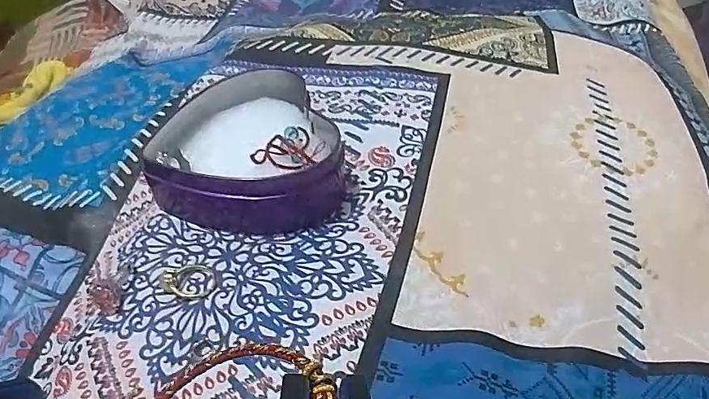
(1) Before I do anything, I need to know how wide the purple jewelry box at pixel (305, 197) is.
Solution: 10 centimeters
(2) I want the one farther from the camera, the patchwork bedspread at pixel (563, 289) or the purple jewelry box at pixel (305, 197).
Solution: the purple jewelry box
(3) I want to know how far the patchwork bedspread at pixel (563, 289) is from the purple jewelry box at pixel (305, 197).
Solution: 12 centimeters
